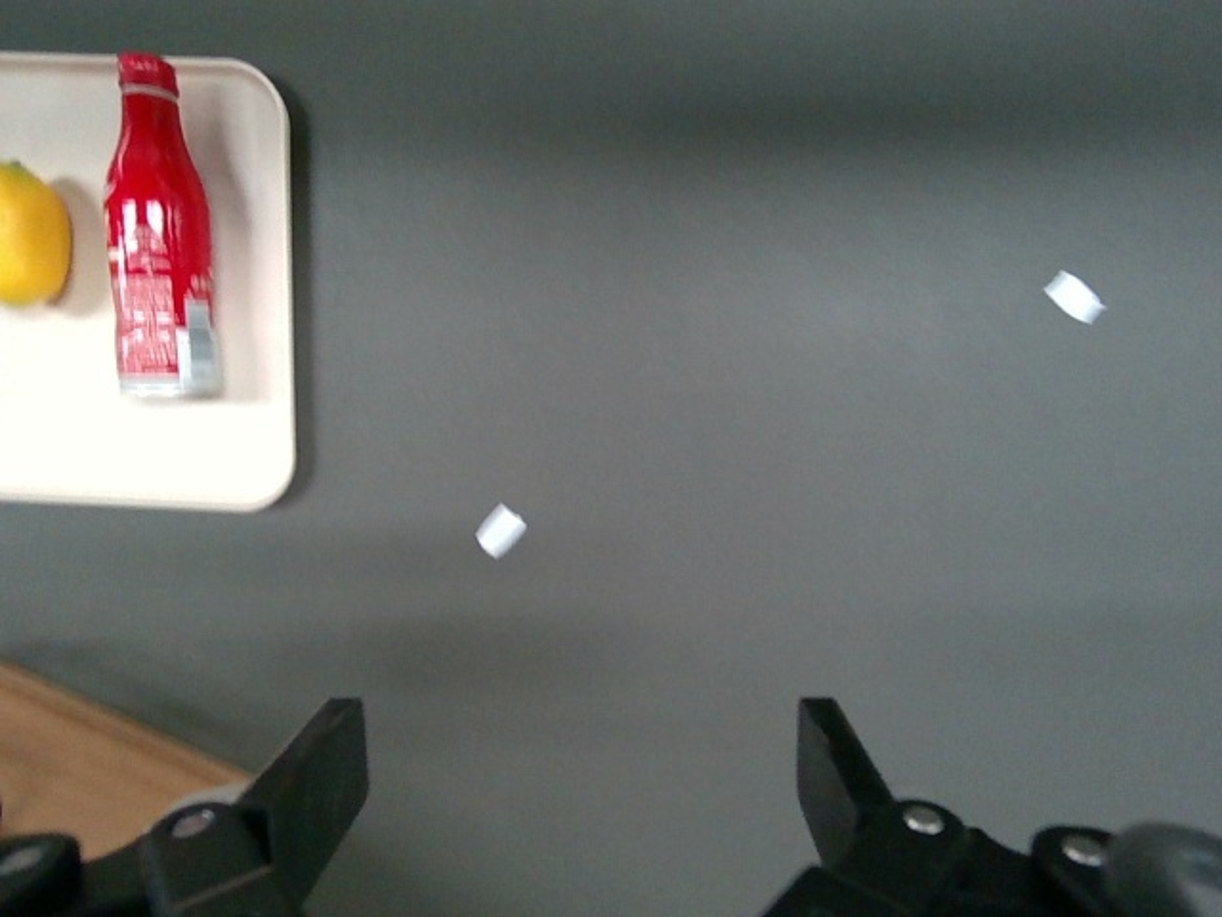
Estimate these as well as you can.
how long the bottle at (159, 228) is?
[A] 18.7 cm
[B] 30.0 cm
[A] 18.7 cm
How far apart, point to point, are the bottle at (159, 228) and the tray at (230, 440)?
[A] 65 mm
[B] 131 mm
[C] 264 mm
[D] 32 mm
[B] 131 mm
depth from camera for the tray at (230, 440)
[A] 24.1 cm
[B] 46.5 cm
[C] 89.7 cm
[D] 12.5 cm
[B] 46.5 cm
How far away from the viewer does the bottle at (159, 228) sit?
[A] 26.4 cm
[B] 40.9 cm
[B] 40.9 cm
